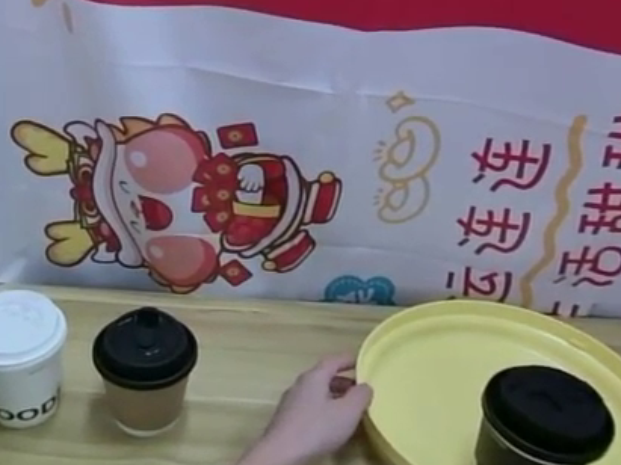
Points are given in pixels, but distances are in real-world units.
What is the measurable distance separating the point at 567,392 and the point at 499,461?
0.083m

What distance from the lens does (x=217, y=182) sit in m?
0.742

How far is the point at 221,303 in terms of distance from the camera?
81.9 centimetres

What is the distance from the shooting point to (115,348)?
60.3 cm

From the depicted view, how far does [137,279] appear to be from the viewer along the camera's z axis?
33.36 inches

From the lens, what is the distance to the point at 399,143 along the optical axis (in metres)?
0.736

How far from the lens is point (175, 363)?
60.7 cm

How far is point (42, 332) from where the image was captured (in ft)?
1.980

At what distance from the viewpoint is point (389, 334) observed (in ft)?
2.350

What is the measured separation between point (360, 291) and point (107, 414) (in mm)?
328

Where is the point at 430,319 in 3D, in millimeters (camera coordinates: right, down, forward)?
(110, 91, 731)

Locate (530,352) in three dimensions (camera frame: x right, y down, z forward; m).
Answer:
(0.202, 0.123, 0.742)

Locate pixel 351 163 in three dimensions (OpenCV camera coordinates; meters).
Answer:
(0.040, -0.078, 0.741)

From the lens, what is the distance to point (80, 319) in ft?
2.557
